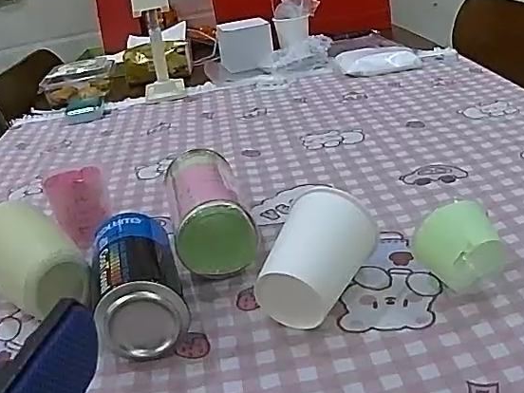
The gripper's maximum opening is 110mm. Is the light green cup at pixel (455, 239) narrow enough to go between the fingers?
Yes
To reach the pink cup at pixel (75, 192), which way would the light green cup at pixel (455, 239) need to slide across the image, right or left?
left
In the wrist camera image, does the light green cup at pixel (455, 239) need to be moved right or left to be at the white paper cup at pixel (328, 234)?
left
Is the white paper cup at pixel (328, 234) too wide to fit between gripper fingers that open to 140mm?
No
